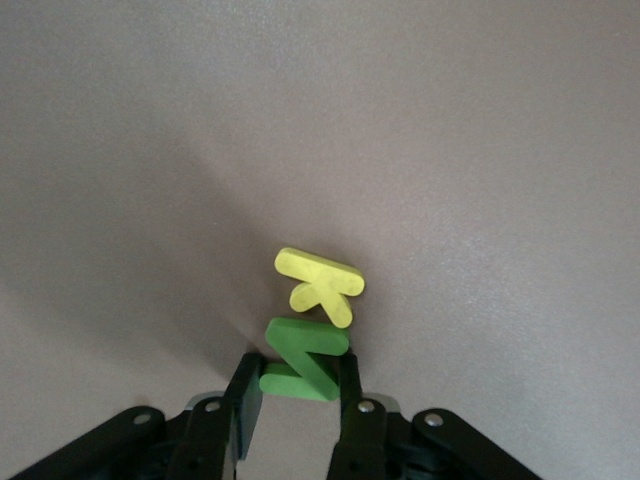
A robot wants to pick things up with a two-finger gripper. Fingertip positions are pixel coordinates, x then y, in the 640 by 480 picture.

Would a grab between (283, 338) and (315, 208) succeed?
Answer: Yes

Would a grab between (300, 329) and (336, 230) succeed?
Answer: Yes

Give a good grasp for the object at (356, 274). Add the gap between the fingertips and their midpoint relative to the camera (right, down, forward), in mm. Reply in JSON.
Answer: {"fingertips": [[299, 330], [334, 228]], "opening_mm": 43, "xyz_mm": [-3, 14, 147]}

